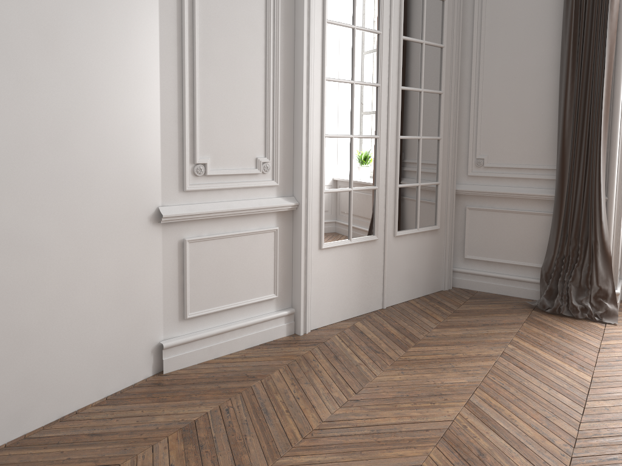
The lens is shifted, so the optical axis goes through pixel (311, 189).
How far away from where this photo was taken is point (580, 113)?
143 inches

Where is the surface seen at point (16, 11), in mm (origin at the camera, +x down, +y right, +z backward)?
(-645, -1067, -1946)

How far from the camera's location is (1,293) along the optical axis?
1961mm

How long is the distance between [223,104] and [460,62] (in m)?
2.17

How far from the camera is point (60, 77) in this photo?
2.10 meters

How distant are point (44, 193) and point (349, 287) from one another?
196 centimetres

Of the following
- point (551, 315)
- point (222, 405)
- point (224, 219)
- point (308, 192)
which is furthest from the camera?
point (551, 315)

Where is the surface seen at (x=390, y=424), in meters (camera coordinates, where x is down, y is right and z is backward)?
(0.95, 0.32, -2.17)

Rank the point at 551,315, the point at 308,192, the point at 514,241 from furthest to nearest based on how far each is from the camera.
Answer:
the point at 514,241 → the point at 551,315 → the point at 308,192

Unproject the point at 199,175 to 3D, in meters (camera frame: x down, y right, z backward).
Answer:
(-0.07, -0.56, -2.69)

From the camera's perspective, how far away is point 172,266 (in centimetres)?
264

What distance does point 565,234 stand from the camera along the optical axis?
371cm

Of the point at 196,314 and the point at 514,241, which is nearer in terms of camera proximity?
the point at 196,314

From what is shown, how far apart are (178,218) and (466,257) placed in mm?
2474

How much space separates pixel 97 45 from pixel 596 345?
3.03 meters

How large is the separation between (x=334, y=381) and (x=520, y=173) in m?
2.24

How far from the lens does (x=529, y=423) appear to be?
86.3 inches

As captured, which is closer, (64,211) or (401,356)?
(64,211)

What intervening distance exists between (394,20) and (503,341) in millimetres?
2113

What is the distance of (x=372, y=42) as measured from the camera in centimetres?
341

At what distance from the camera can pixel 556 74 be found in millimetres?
3774

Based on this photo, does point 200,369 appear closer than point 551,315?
Yes

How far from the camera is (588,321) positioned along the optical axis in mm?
3458
